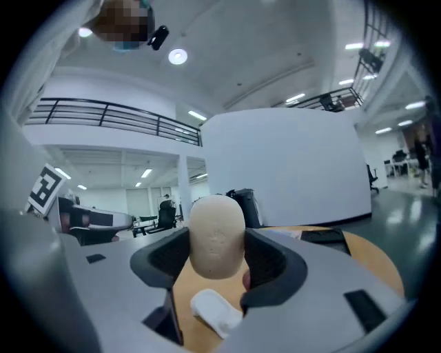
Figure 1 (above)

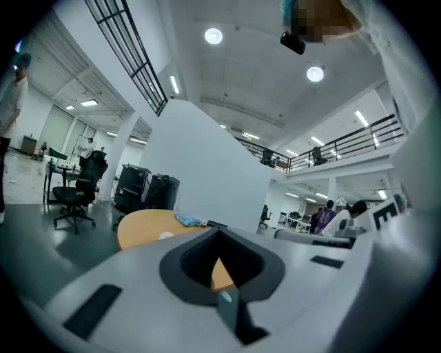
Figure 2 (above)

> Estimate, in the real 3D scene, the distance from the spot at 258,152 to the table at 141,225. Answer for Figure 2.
18 feet
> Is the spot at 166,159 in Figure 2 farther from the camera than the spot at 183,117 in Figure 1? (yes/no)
no
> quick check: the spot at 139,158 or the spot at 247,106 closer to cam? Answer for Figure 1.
the spot at 139,158
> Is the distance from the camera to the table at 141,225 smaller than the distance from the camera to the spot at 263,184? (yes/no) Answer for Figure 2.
yes
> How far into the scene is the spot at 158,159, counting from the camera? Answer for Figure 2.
9 feet
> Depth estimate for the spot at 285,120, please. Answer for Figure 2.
17 feet
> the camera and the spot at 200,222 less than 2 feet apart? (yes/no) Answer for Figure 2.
no
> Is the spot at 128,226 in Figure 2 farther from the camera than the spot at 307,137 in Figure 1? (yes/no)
no
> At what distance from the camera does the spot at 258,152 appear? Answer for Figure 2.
17 feet
